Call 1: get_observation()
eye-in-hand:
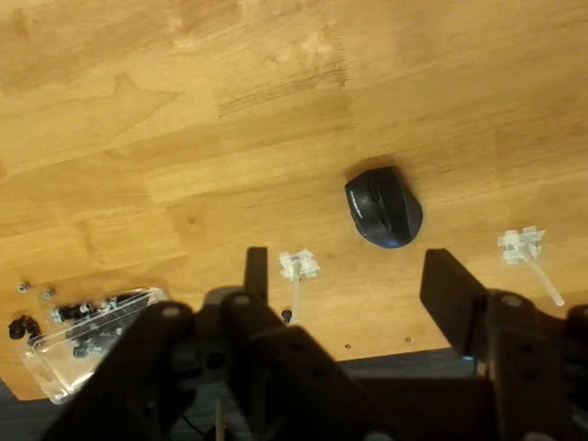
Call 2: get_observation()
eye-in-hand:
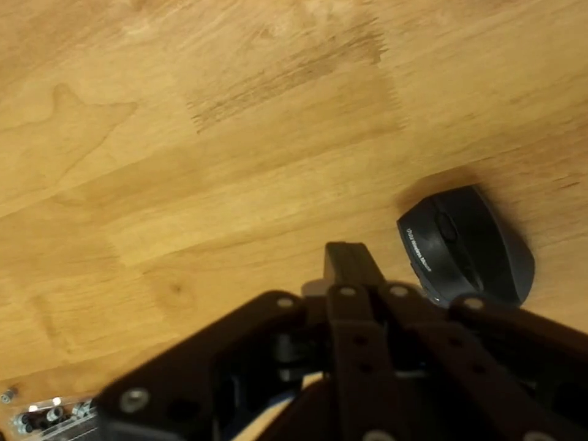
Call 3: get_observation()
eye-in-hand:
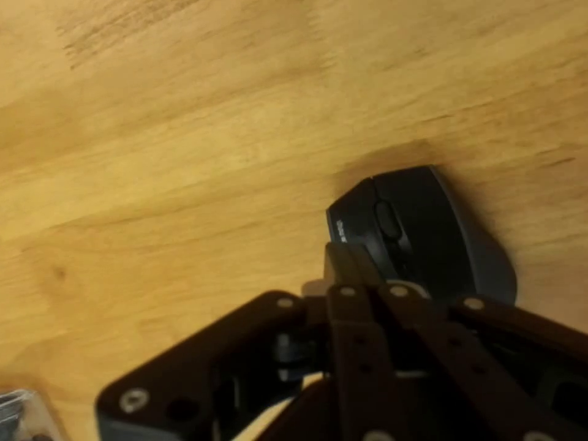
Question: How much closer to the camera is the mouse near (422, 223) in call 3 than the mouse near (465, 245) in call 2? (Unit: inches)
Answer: 3.7

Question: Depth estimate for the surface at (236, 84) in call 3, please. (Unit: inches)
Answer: 8.8

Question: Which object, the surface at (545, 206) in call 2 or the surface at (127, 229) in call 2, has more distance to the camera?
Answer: surface at (127, 229) in call 2

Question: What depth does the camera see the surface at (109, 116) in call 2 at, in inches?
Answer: 12.6

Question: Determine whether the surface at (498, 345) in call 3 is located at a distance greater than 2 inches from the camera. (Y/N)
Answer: Y

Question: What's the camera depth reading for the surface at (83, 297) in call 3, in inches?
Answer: 11.7

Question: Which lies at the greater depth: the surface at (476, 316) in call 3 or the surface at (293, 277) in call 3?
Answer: surface at (293, 277) in call 3

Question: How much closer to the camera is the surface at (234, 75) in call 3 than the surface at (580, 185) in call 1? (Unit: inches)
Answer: 10.6

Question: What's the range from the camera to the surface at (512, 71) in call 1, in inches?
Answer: 17.1

